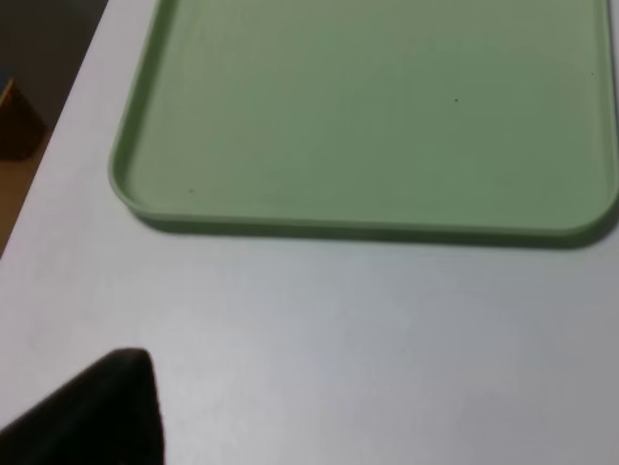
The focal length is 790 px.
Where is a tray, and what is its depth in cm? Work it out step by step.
Position in the image: (393, 42)
Edge pixels: (140, 65), (611, 65)
Apparent span = 611 - 140 = 471 px
Real span ≈ 25.9 cm
Depth = focal length · real span / apparent span = 790 · 25.9 / 471 = 43.4 cm
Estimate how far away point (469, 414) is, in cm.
34.4
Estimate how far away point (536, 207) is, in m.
0.396
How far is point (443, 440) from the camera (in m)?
0.338
